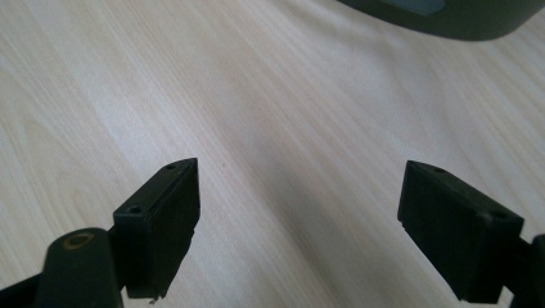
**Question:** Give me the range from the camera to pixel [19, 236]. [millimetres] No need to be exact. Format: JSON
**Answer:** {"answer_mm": 157}

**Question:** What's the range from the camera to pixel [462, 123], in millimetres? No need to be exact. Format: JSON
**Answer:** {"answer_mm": 140}

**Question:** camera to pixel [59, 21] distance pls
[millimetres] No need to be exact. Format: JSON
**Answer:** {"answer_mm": 164}

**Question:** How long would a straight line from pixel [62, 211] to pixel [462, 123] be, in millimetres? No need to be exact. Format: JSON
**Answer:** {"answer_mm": 219}

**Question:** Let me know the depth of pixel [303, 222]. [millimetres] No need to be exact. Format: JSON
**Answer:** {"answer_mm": 144}

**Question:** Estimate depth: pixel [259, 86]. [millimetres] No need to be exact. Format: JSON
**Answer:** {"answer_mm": 151}

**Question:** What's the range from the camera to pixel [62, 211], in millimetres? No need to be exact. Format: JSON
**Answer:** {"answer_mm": 156}

